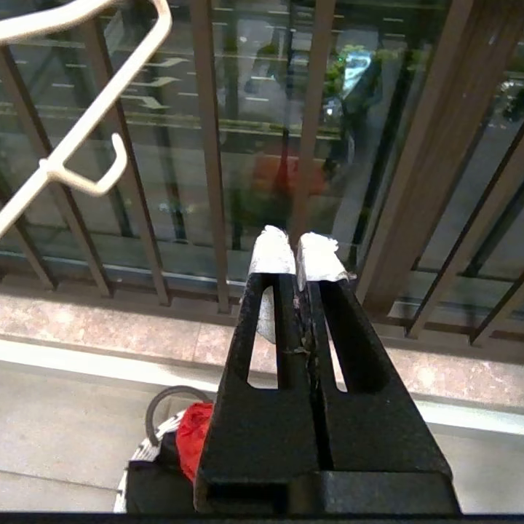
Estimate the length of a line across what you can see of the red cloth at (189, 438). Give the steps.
Physical size: about 12.5 cm
Edge pixels: (182, 469), (199, 402)
Apparent size = sqrt((199 - 182)^2 + (469 - 402)^2) = 69 px
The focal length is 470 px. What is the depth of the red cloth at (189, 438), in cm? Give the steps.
Depth = focal length * physical size / apparent size = 470 * 12.5 / 69 = 85.1 cm
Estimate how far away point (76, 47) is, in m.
0.582
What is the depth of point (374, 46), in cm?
52.1
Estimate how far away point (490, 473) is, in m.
1.100
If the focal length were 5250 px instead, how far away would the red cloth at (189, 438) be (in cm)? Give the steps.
Depth = focal length * physical size / apparent size = 5250 * 12.5 / 69 = 951.1 cm
